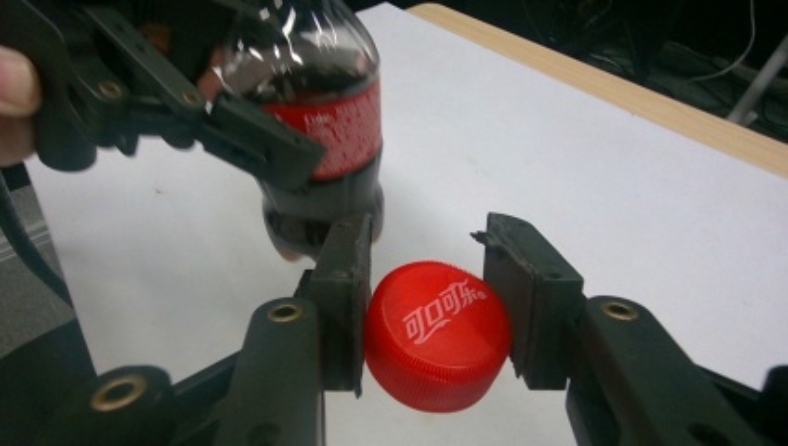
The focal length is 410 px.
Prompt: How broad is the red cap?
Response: The red cap: about 2.8 cm.

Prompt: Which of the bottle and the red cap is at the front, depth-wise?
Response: The red cap is closest.

